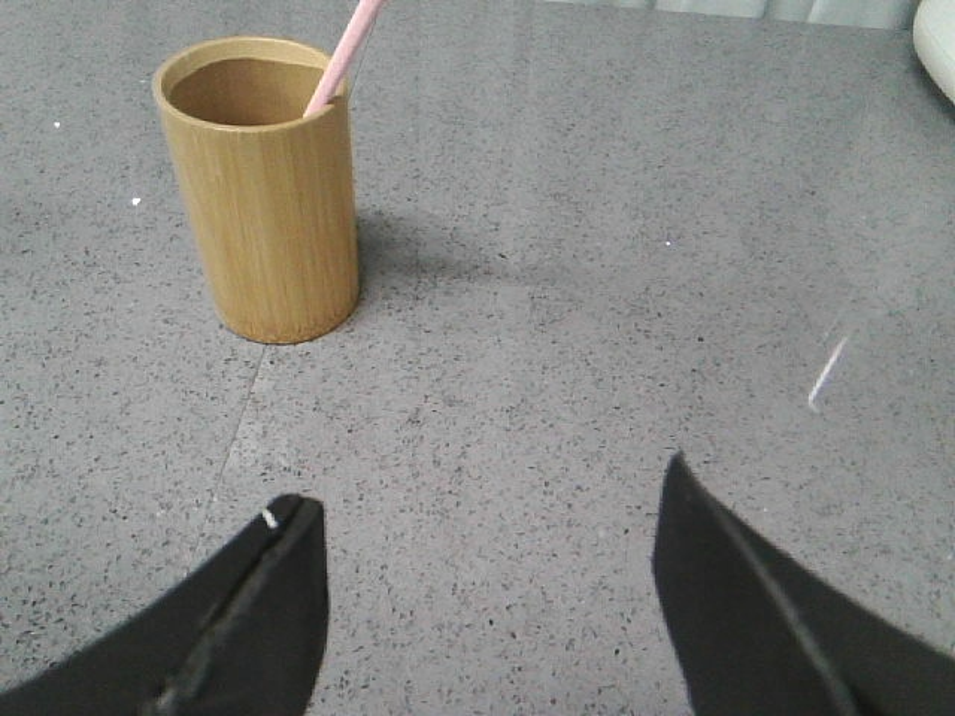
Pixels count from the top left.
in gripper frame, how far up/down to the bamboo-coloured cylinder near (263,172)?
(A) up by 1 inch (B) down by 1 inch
A
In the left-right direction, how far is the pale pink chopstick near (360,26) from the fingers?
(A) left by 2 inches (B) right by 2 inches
A
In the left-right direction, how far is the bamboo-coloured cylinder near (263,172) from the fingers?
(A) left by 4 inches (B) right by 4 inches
A
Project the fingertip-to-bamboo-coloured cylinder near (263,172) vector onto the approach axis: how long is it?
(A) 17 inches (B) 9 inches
B
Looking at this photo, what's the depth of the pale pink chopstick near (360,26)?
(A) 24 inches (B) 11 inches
B
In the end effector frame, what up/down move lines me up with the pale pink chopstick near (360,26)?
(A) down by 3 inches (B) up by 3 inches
B
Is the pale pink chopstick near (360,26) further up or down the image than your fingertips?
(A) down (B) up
B
